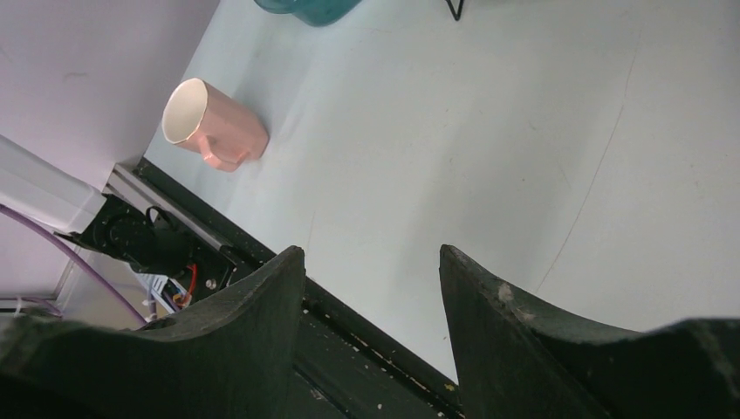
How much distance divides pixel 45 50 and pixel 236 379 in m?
0.749

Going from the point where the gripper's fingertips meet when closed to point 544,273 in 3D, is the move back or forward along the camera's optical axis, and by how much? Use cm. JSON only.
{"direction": "forward", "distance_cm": 17.1}

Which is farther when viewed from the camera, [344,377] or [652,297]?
[344,377]

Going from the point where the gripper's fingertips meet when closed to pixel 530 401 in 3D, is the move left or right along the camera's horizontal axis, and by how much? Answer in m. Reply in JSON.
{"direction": "right", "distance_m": 0.028}

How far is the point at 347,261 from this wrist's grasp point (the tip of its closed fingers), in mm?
273

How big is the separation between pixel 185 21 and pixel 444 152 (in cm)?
59.5

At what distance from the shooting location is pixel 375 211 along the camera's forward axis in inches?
16.35

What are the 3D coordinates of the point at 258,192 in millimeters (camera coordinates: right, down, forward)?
(-156, -25, 511)

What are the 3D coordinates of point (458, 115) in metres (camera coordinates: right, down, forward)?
(0.089, -0.100, 0.392)

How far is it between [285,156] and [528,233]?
31.9cm

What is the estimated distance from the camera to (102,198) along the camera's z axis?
0.421 metres

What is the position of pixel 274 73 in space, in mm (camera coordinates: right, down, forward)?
(-145, -202, 550)

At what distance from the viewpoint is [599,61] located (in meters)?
0.337

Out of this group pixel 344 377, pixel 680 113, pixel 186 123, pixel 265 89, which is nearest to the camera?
pixel 680 113

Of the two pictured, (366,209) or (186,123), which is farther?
(186,123)

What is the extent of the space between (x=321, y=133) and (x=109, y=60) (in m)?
0.451

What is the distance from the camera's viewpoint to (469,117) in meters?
0.386

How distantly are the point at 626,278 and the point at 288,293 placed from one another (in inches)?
11.27

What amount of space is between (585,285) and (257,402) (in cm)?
29.5

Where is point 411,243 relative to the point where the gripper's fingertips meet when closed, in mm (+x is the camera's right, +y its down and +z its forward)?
(40, 17, 237)

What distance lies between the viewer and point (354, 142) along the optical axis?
449mm

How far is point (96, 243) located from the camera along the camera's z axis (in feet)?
1.362

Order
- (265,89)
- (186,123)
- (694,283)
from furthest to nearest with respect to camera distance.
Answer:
(265,89) > (186,123) > (694,283)

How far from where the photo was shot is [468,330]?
4.12 inches

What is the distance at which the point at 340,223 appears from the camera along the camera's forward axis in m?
0.435

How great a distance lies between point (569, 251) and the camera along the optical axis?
315 mm

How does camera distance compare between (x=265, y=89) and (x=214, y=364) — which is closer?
(x=214, y=364)
